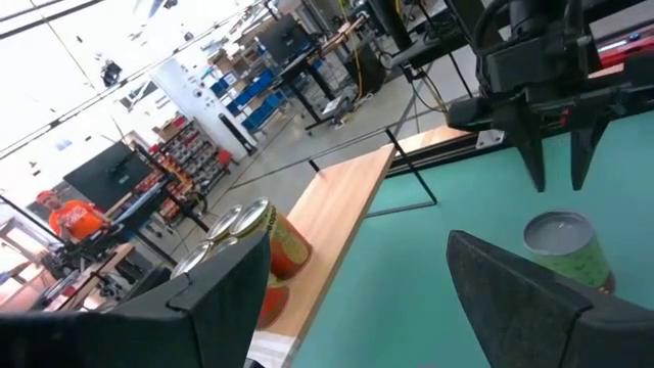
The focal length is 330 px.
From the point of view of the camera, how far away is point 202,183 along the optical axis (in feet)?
16.963

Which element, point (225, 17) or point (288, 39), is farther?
point (225, 17)

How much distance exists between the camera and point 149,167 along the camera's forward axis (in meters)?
3.141

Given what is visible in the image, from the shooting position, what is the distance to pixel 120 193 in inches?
113.77

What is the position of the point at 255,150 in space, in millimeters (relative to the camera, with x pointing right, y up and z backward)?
(-1267, 620, -5684)

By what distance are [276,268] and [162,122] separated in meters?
5.333

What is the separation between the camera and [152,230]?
4430mm

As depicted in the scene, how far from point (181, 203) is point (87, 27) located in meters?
2.899

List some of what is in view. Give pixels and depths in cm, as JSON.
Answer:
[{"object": "can", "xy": [558, 240], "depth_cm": 33.0}]

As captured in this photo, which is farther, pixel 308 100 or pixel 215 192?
pixel 215 192

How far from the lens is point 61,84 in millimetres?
4123

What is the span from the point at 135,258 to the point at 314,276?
286.8cm

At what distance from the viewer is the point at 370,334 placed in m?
0.486

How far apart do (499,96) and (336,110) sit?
402.0cm

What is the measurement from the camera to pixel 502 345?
78 mm

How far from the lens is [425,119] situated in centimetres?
281.5

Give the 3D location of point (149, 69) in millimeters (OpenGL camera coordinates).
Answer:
(-2613, 1710, -4762)

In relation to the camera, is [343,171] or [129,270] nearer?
[343,171]
